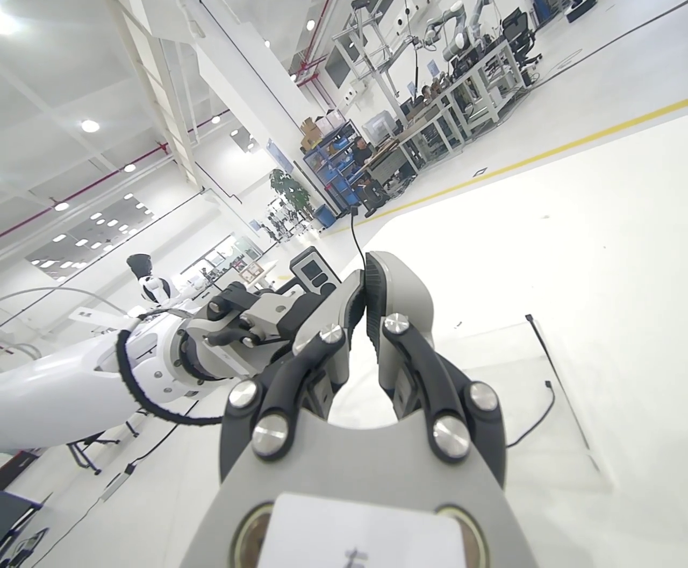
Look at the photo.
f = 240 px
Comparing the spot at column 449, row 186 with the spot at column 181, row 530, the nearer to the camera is the spot at column 181, row 530.
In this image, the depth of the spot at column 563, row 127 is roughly 2.07 m.
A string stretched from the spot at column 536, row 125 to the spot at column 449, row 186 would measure 0.99 m.
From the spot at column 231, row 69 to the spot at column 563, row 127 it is 4.82 m.
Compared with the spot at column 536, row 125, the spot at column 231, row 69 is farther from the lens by 1.50 m.
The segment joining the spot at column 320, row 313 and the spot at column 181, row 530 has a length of 2.18 m.
